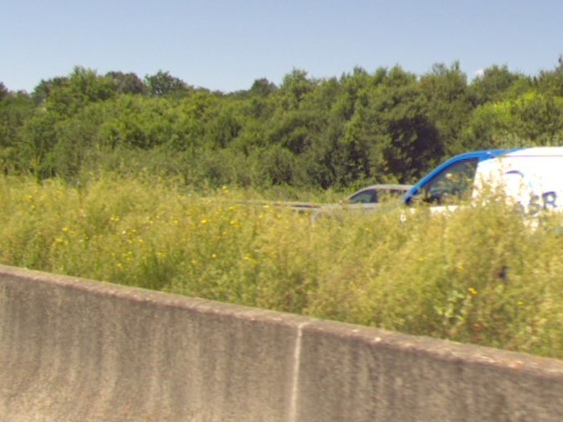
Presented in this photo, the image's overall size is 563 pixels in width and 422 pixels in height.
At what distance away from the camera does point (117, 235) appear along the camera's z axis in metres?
7.02

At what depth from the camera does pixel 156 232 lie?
20.9 feet

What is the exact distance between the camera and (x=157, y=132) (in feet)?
269

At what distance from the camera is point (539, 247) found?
389 cm

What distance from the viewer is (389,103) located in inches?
3070

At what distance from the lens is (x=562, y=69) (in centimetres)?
7271

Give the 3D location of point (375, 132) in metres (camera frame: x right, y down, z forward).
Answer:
(8.73, -6.93, 77.99)

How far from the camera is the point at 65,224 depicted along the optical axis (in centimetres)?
699

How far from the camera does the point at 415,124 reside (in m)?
77.5

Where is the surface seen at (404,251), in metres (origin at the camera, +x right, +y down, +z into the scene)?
(0.84, 0.26, 5.81)

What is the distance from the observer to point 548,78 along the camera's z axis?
74.5 meters

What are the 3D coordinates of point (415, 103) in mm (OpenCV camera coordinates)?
(12124, -9364, 76289)
